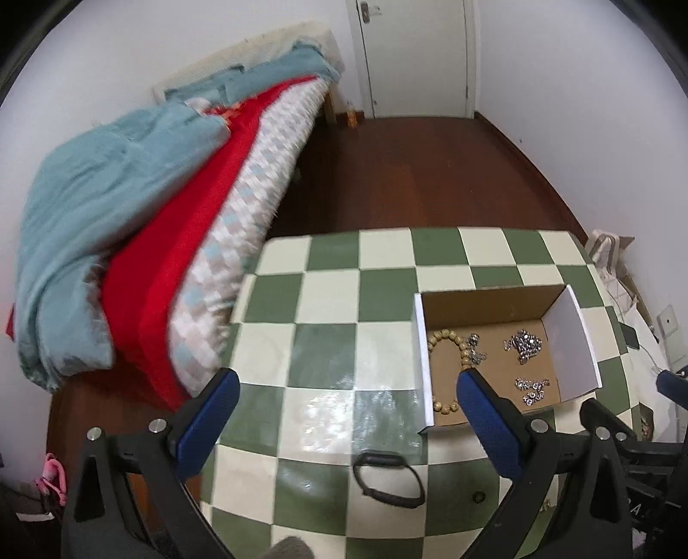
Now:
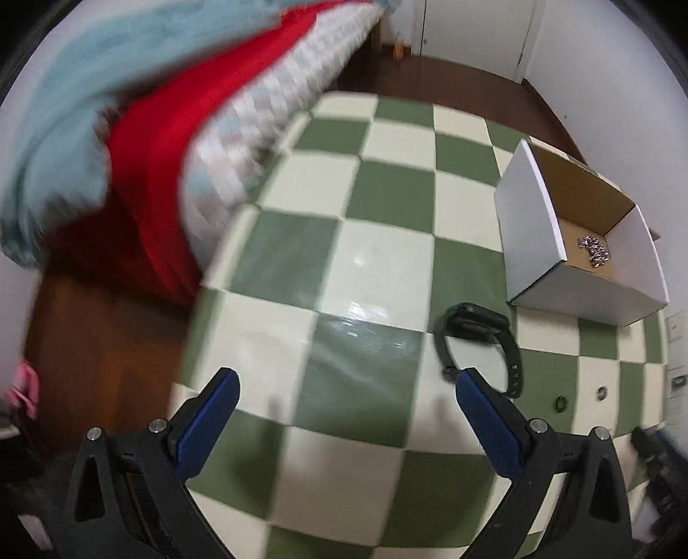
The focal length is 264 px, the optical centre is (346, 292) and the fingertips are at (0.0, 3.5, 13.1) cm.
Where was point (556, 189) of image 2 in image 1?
[468, 310]
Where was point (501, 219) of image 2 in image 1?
[414, 357]
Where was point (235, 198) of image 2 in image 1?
[212, 362]
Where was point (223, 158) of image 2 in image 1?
[195, 330]
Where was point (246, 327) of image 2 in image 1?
[235, 467]
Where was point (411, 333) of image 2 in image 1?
[340, 466]
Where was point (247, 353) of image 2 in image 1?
[239, 483]
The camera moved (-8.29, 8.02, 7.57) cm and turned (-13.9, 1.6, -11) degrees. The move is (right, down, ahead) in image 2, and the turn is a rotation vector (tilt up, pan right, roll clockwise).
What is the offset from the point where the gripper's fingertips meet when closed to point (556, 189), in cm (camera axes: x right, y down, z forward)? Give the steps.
In image 1: (468, 310)
Lens distortion: too large to triangulate
Depth by eye ~ 18.2 cm
Right of the camera ~ 20.4 cm
Down from the camera ~ -10.1 cm
Offset = (right, down, depth) - fingertips = (20.4, -10.1, 18.2) - (0.0, 3.5, 13.1) = (20.4, -13.6, 5.1) cm
Between the fingers? no
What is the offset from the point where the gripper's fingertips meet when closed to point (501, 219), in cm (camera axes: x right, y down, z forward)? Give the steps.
In image 1: (414, 357)
Lens distortion: too large to triangulate
Depth by eye ~ 20.0 cm
Right of the camera ~ 13.8 cm
Down from the camera ~ -6.5 cm
Offset = (right, down, depth) - fingertips = (13.8, -6.5, 20.0) - (0.0, 3.5, 13.1) = (13.8, -10.0, 6.9) cm
Between the fingers? no
